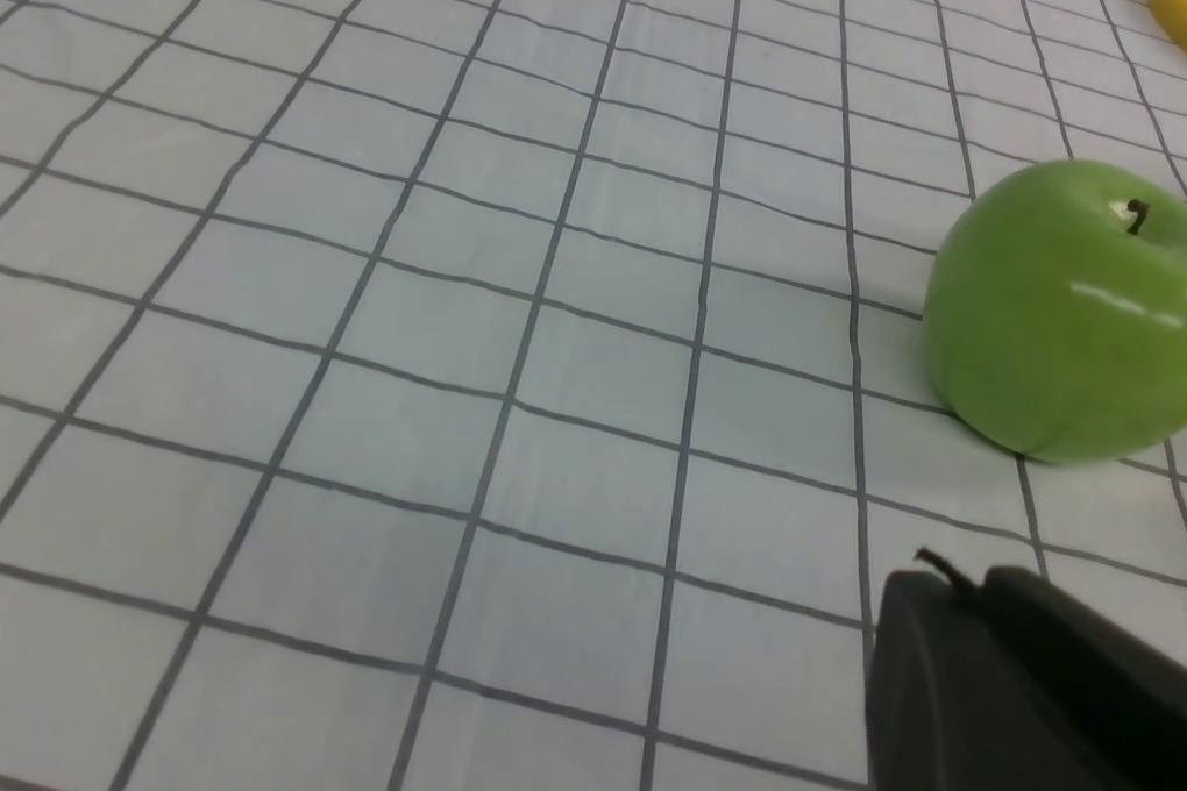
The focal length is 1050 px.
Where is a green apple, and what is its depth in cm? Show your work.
Position in the image: (1089, 289)
Edges: (1010, 449), (1156, 186)
Apparent size = √((1156 − 1010)² + (449 − 186)²) = 301 px
Actual size ≈ 7.8 cm
Depth = focal length × actual size ÷ apparent size = 1050 × 7.8 ÷ 301 = 27.2 cm
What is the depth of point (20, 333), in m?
0.25
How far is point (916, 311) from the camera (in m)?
0.33
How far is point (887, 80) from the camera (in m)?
0.43
